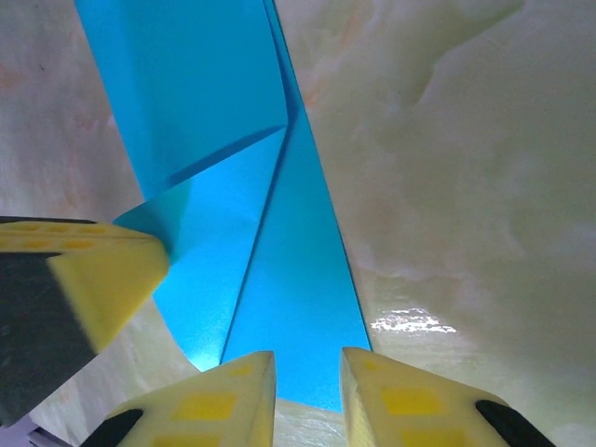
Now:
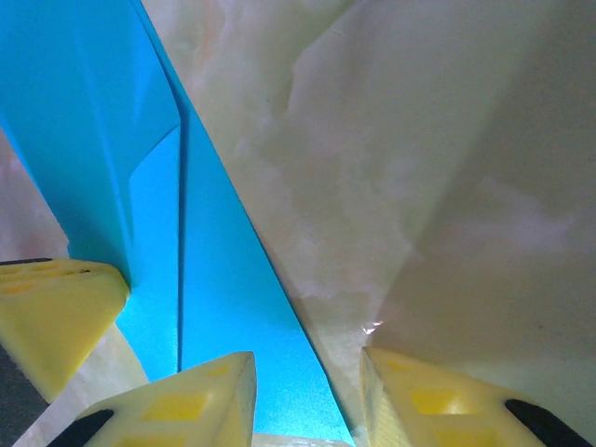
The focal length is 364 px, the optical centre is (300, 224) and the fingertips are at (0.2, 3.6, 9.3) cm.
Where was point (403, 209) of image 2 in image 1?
[516, 206]
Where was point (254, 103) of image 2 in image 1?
[384, 93]
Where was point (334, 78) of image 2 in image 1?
[475, 80]
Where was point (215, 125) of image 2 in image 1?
[338, 108]
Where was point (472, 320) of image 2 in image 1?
[563, 318]
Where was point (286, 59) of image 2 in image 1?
[428, 56]
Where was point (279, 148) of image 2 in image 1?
[401, 137]
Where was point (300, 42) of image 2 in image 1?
[446, 43]
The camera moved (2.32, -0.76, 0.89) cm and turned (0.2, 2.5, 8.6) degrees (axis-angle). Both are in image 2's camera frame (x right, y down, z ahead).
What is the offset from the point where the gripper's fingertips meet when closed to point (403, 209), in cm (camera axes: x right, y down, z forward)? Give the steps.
Same point in image 1: (516, 206)
Lens distortion: small
Without the rotation = (516, 206) rotated by (-0.2, -2.5, -8.6) degrees = (490, 178)
Shift in x = 490 - 403 = 87 px
Pixels from centre = 490 - 300 = 190 px
Depth = (focal length × move right - pixels from centre × move ahead) / shift = (364 × 2.32 - 190 × 0.89) / 87 = (844.48 - 169.1) / 87 = 675.38 / 87 = 7.8 cm
Right of the camera = (x - centre x) × depth / focal length = (403 - 300) × 7.8 / 364 = 2.2 cm
Down from the camera = (y - centre y) × depth / focal length = (209 - 224) × 7.8 / 364 = -0.3 cm
Offset = (right, down, depth) - fingertips = (2.2, -0.3, 7.8) - (0.2, 3.6, 9.3) = (2.0, -3.9, -1.5) cm
Between the fingers? no
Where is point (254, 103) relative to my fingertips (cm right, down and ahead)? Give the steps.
Same point in image 1: (384, 93)
Lens distortion: small
Without the rotation = (384, 93) rotated by (-0.2, -2.5, -8.6) degrees = (347, 86)
Shift in x = 347 - 254 = 93 px
Pixels from centre = 347 - 300 = 47 px
Depth = (focal length × move right - pixels from centre × move ahead) / shift = (364 × 2.32 - 47 × 0.89) / 93 = (844.48 - 41.83) / 93 = 802.65 / 93 = 8.6 cm
Right of the camera = (x - centre x) × depth / focal length = (254 - 300) × 8.6 / 364 = -1.1 cm
Down from the camera = (y - centre y) × depth / focal length = (103 - 224) × 8.6 / 364 = -2.9 cm
Offset = (right, down, depth) - fingertips = (-1.1, -2.9, 8.6) - (0.2, 3.6, 9.3) = (-1.3, -6.5, -0.7) cm
Between the fingers? no
